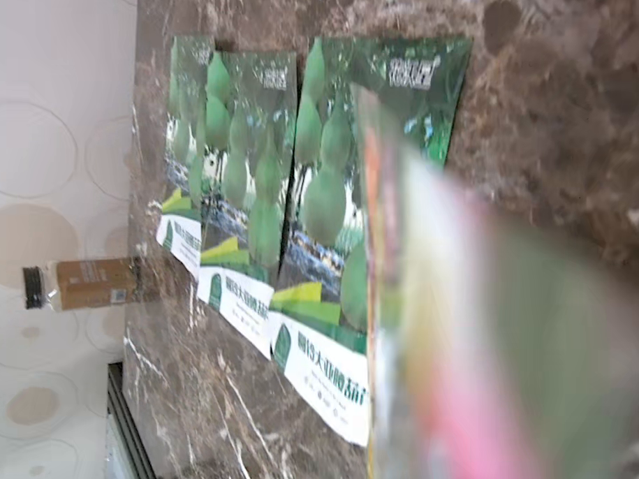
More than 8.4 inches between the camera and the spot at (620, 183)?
No.
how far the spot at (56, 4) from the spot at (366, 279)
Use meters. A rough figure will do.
Around 0.53 meters, point to point.
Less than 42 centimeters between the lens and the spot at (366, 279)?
Yes.
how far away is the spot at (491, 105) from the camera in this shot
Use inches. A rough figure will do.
Looks like 7 inches.
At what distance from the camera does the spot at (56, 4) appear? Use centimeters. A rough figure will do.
Its depth is about 57 centimeters.
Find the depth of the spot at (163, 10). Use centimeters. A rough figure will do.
I'd say 47 centimeters.
